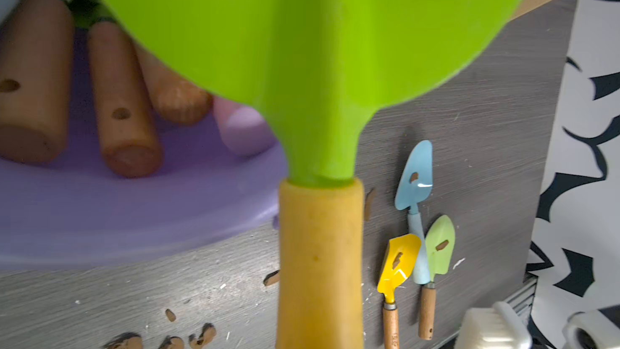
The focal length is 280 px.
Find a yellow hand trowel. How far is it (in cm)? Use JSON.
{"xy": [403, 245], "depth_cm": 39.7}
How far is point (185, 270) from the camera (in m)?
0.264
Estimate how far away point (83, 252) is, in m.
0.074
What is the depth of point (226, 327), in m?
0.300
